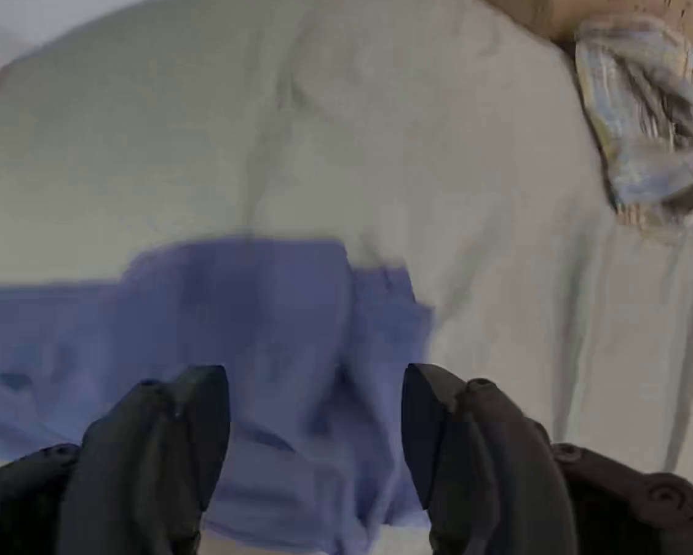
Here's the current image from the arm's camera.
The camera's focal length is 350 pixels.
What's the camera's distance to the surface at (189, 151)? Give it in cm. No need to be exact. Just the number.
30
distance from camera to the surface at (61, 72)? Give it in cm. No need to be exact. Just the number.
46
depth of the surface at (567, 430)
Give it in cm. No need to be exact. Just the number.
18
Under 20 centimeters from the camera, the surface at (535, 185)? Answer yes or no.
no
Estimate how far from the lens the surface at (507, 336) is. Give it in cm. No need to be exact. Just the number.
21
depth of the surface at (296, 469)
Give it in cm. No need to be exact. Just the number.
18
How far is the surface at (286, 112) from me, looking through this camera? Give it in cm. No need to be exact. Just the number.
32
